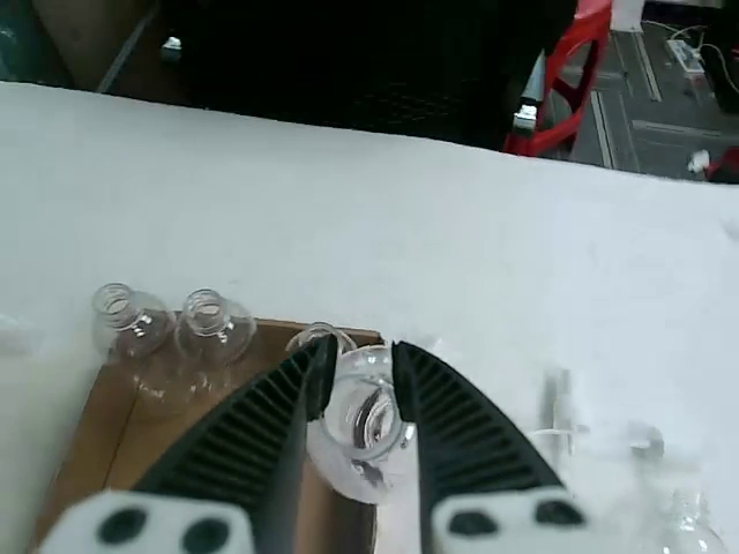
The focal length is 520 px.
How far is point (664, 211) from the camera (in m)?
0.466
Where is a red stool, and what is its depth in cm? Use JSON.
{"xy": [591, 25], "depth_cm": 121.8}
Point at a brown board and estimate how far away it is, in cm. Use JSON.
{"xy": [121, 435], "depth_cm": 31.4}
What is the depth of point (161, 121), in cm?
46.5
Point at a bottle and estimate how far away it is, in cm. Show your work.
Position in the image: (216, 329)
Edge pixels: (177, 324), (242, 354)
Size in the image = sqrt((242 - 177)^2 + (354 - 324)^2) = 72 px
Actual size: about 3.4 cm
Depth = focal length * actual size / size in the image = 520 * 3.4 / 72 = 24.6 cm
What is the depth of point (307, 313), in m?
0.376
